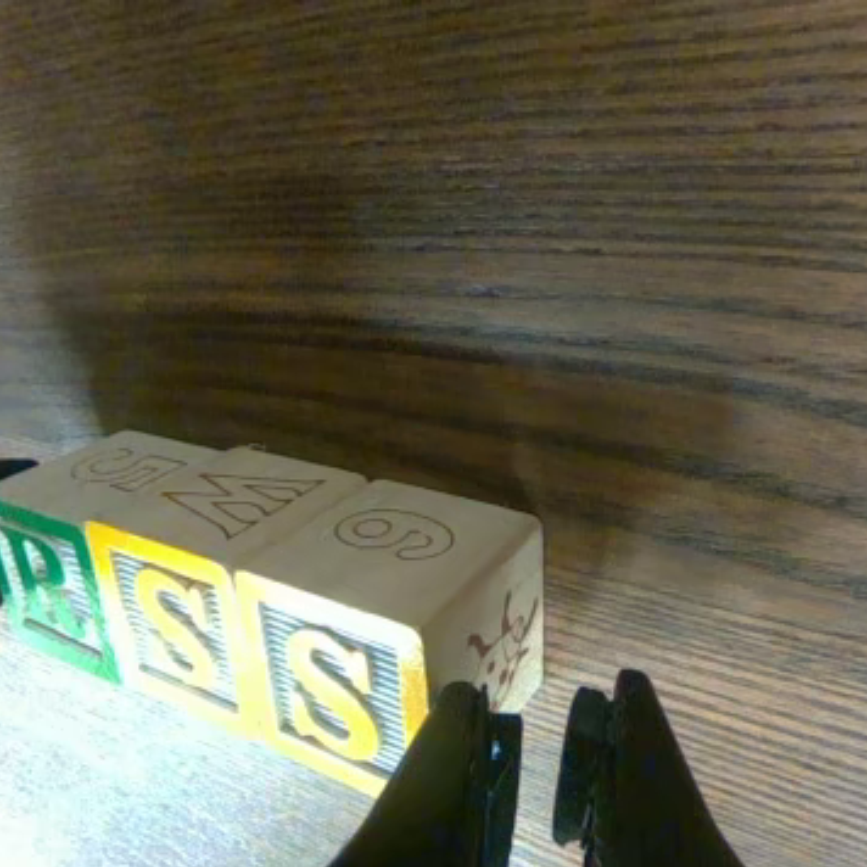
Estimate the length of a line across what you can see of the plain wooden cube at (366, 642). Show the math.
Actual size ≈ 4.4 cm
Edges: (262, 704), (541, 540)
Size in the image = √((541 − 262)² + (704 − 540)²) = 324 px
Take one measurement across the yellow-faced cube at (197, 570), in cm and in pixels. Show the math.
Actual size ≈ 4.1 cm
Edges: (146, 690), (249, 451)
Size in the image = √((249 − 146)² + (690 − 451)²) = 260 px
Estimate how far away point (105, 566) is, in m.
0.117
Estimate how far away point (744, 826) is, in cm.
11.5
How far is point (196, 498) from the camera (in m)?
0.121
